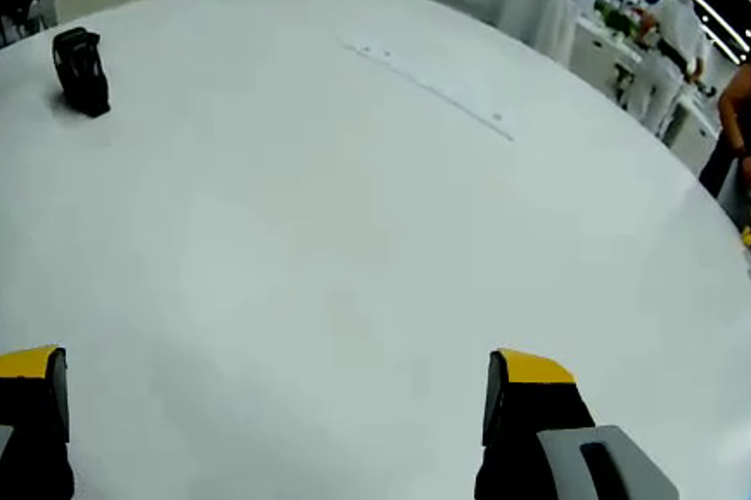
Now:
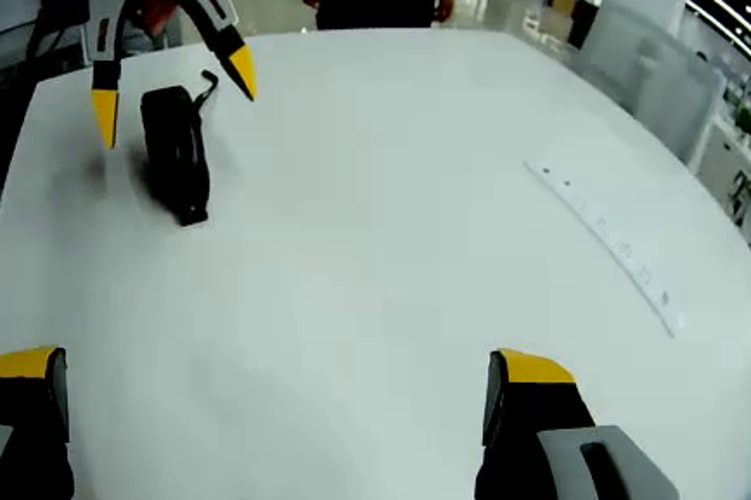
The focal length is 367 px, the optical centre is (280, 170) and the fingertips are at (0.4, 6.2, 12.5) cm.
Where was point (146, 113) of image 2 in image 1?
[62, 52]
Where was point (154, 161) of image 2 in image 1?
[66, 87]
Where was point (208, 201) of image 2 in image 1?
[109, 100]
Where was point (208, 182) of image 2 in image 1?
[107, 88]
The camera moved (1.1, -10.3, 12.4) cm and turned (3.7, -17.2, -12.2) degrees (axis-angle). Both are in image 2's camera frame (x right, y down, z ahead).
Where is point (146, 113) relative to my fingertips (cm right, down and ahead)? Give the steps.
Match in image 1: (62, 52)
Lens distortion: too large to triangulate
Estimated depth ≈ 29.5 cm
Right of the camera ≈ -11.4 cm
Down from the camera ≈ -4.9 cm
Offset = (right, down, depth) − fingertips = (-11.4, -4.9, 29.5) − (0.4, 6.2, 12.5) = (-11.8, -11.1, 17.0) cm
If I closed now, would that point be between the fingertips? no
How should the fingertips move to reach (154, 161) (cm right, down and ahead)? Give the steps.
Match in image 1: (66, 87)
Lens distortion: too large to triangulate
Estimated depth ≈ 30.3 cm
Right of the camera ≈ -10.8 cm
Down from the camera ≈ -0.7 cm
Offset = (right, down, depth) − fingertips = (-10.8, -0.7, 30.3) − (0.4, 6.2, 12.5) = (-11.2, -6.9, 17.8) cm
If I closed now, would that point be between the fingertips? no
